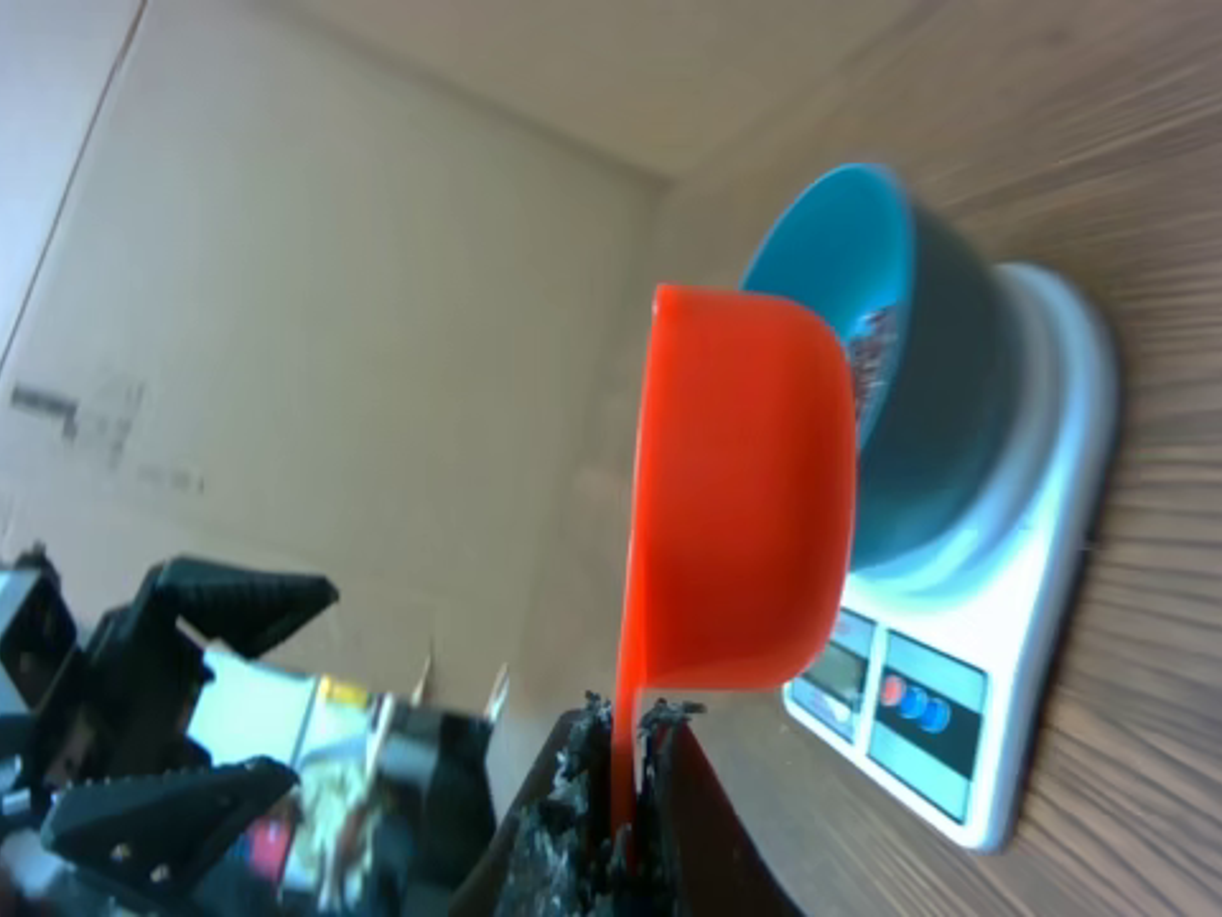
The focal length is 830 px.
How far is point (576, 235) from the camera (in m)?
1.08
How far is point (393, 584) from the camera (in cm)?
110.5
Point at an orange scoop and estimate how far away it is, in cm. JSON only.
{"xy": [744, 449], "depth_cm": 10.0}
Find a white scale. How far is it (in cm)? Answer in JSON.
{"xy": [915, 696], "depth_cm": 32.4}
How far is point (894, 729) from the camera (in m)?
0.33
